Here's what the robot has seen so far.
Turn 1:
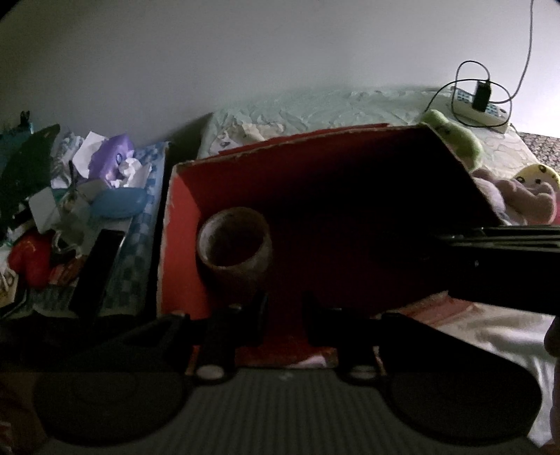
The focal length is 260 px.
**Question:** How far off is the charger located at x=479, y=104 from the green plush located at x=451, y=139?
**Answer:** 24.3 centimeters

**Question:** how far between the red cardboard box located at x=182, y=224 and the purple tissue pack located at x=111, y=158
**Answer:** 36.1 centimeters

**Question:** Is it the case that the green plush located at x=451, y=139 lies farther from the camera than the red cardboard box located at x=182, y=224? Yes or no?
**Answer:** yes

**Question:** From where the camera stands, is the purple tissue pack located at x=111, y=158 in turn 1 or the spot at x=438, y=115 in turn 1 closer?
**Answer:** the spot at x=438, y=115 in turn 1

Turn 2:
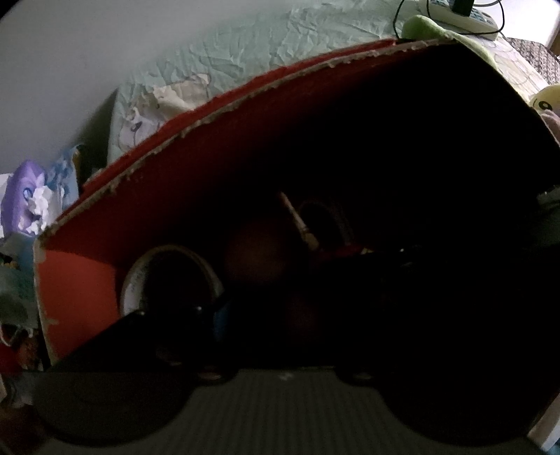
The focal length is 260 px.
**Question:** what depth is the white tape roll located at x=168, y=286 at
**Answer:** 16.5 centimeters

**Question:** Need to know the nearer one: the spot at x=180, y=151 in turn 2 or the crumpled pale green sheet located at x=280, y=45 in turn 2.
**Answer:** the spot at x=180, y=151 in turn 2

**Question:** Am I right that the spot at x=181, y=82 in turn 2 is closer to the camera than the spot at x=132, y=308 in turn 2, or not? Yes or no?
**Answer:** no

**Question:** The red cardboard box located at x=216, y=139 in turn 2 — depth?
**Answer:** 11.3 centimeters

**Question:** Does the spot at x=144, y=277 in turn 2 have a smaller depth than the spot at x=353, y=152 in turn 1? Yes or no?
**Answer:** yes

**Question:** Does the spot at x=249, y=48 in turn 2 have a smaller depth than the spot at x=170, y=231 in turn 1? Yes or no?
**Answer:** no

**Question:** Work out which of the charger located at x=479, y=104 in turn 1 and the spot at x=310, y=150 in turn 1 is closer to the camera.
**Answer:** the spot at x=310, y=150 in turn 1

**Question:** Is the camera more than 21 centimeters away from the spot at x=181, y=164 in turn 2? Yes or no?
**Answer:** no

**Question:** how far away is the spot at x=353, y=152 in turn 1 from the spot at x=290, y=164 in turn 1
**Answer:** 7.0 centimeters

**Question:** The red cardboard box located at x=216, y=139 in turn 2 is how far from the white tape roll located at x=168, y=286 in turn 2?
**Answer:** 11.0 centimeters

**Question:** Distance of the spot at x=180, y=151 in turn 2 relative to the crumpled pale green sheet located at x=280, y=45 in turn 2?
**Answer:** 29.8 centimeters

